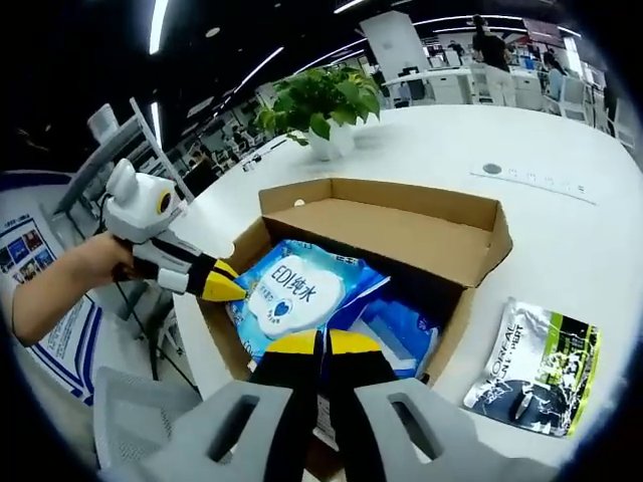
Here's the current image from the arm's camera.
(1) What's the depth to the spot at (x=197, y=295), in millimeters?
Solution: about 187 millimeters
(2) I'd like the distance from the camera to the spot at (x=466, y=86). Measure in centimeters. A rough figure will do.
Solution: about 185 centimeters
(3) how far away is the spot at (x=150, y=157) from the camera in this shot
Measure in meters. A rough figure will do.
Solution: about 2.37 meters
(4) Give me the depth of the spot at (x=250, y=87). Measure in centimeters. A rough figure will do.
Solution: about 500 centimeters
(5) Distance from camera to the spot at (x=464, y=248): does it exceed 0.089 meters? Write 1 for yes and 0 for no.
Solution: 1
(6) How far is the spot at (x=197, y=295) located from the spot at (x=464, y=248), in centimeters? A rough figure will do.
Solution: about 27 centimeters
